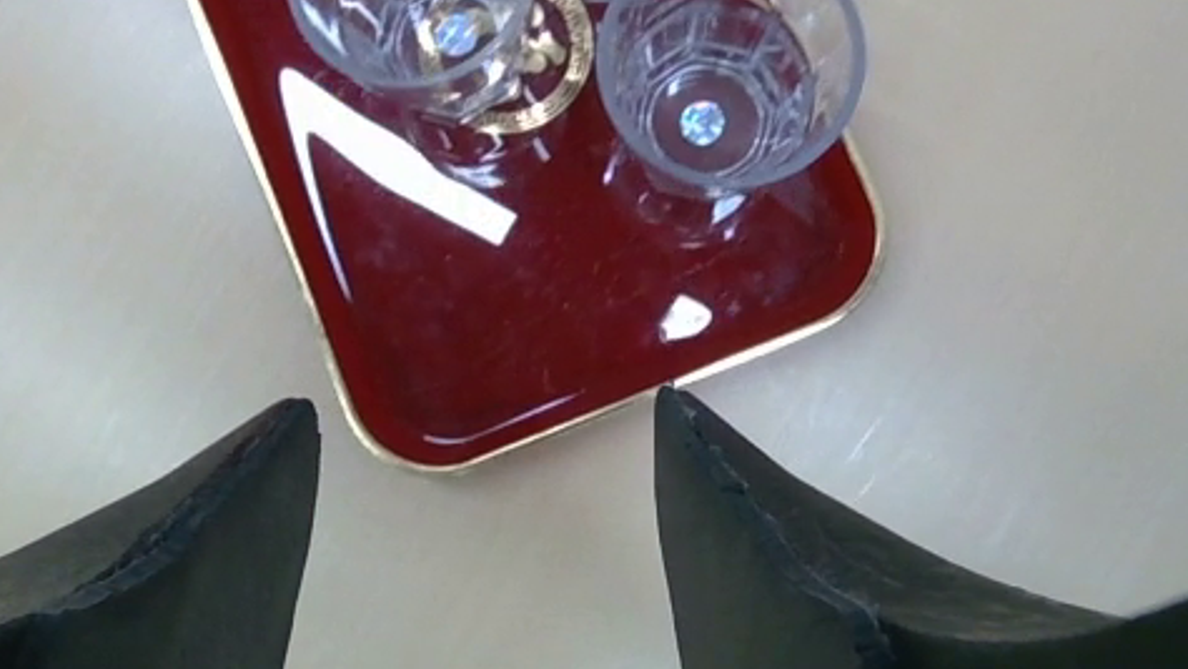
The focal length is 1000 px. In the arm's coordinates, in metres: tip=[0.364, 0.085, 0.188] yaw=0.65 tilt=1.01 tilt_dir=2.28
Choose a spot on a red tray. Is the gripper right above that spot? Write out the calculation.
Red tray: at (505, 289)
Where the gripper would land: (548, 422)
Error right in the image ≈ -0.013 m
Error up in the image ≈ 0.041 m
Image right, in the arm's axes = (cos(yaw), sin(yaw)) = (cos(0.65), sin(0.65)) = (0.796, 0.605)
Image up, in the arm's axes = (-sin(yaw), cos(yaw)) = (-0.605, 0.796)
Move = error right * image right + error up * image up = -0.013 * (0.796, 0.605) + 0.041 * (-0.605, 0.796) = (-0.035, 0.025) m
Target = tip + move = (0.364, 0.085) + (-0.035, 0.025) = (0.329, 0.110) m
Length of the move = sqrt((-0.035)^2 + 0.025^2) = 0.043 m
Lined up (within 0.02 m)? 0.043 >= 0.02, so no
